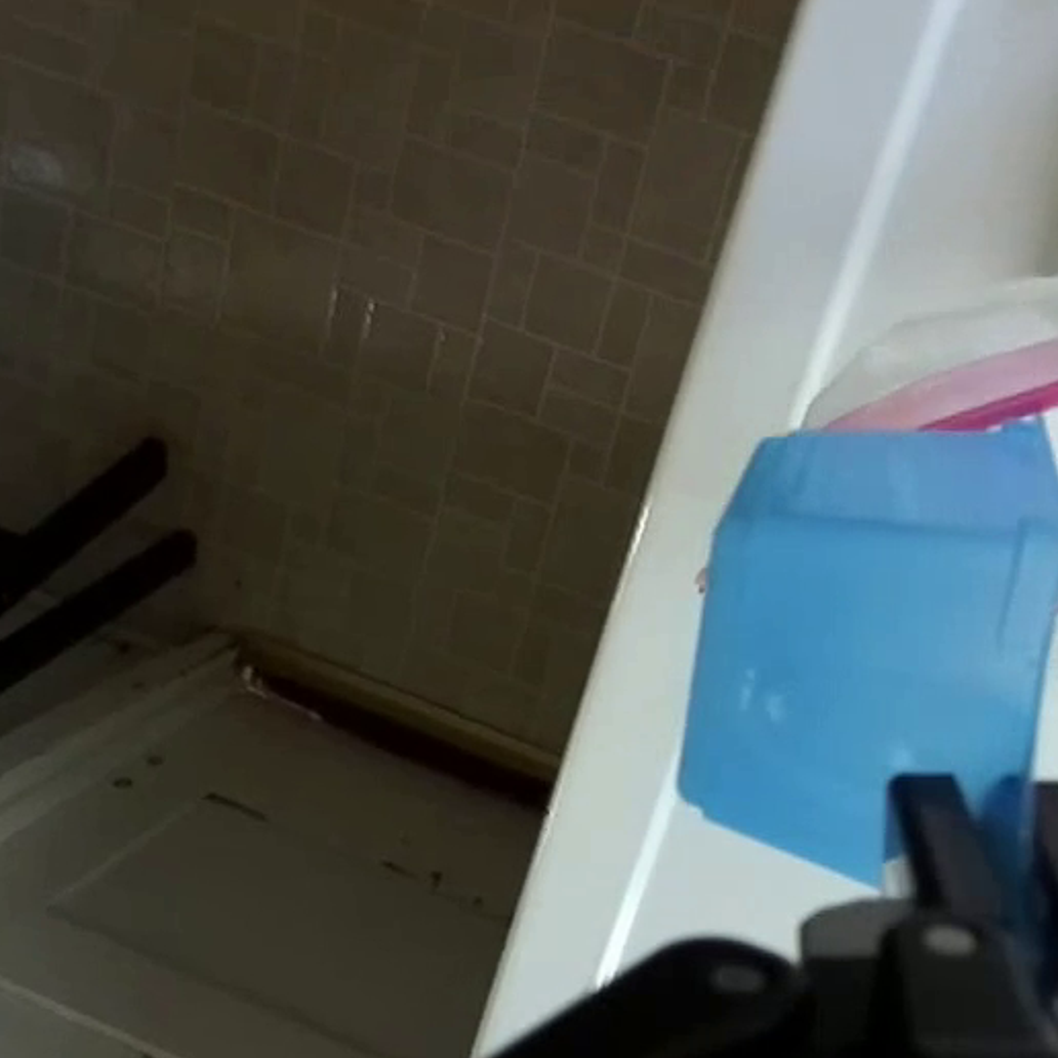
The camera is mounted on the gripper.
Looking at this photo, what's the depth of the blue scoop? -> Roughly 16.4 centimeters
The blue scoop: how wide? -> Roughly 3.8 centimeters
